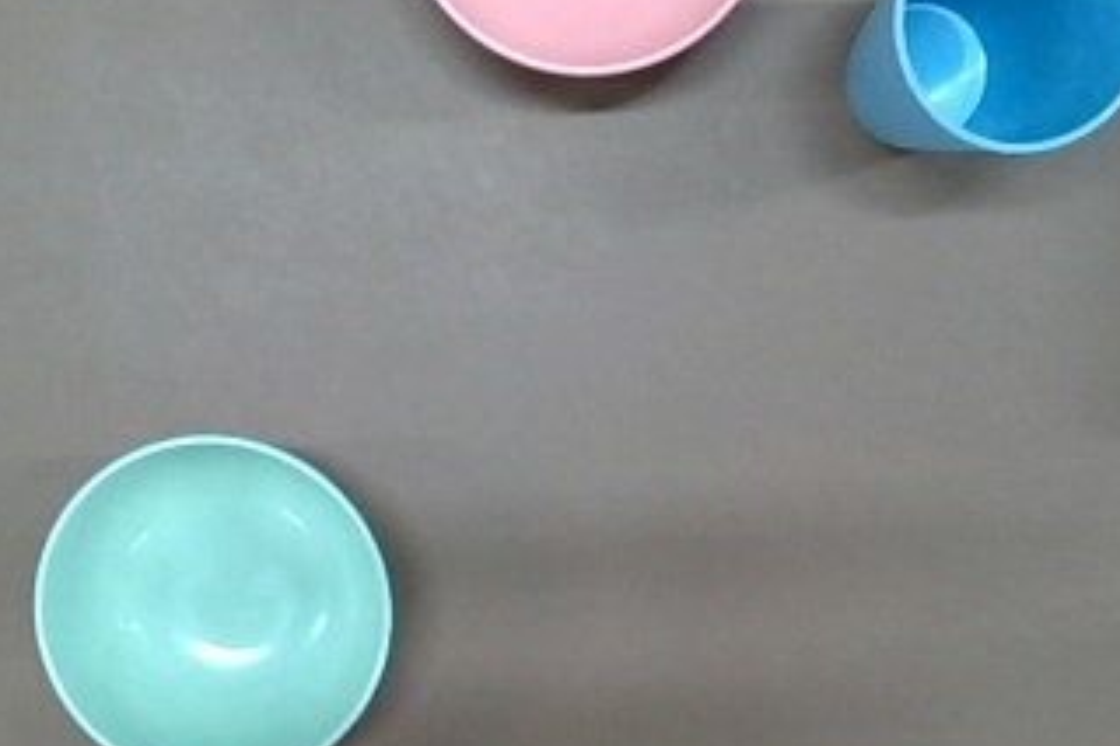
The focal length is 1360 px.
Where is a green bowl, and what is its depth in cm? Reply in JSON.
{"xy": [211, 583], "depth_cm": 55.8}
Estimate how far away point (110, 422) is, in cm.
55.5
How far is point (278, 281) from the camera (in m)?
0.544
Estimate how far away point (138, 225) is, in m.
0.542
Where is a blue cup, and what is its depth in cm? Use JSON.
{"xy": [1013, 33], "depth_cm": 49.9}
